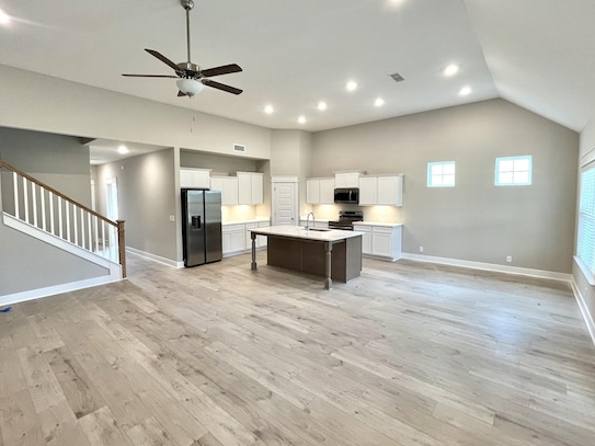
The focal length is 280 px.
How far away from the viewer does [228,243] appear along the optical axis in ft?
24.0

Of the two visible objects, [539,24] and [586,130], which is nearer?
[539,24]

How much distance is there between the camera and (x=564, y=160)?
518 cm

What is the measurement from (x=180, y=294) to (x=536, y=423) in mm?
4397

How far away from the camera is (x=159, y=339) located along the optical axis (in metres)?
3.20

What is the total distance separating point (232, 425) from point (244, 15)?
3.75 metres

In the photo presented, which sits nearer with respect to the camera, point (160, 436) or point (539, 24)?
point (160, 436)

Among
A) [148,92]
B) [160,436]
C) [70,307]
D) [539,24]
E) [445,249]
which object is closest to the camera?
[160,436]

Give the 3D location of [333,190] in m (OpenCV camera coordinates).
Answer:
(0.99, -0.93, 7.86)

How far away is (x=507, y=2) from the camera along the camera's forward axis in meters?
2.42

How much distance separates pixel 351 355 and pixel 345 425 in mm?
887

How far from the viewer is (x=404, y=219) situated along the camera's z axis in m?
7.08

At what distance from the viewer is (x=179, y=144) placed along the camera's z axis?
20.0ft

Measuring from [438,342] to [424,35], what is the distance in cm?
354

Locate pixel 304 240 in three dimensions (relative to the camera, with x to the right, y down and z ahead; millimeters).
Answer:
(118, 315, 5360)

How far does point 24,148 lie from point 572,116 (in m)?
9.55

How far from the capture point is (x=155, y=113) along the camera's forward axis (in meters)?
5.68

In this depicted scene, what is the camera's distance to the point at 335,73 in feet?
14.6

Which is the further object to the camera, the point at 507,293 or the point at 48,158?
the point at 48,158

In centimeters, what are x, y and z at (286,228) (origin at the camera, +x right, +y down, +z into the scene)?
(-24, 10, 618)

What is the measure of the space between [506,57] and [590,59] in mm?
1103

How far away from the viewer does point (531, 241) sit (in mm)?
5554

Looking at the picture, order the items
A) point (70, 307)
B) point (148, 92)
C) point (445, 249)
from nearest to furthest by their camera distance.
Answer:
point (70, 307) < point (148, 92) < point (445, 249)
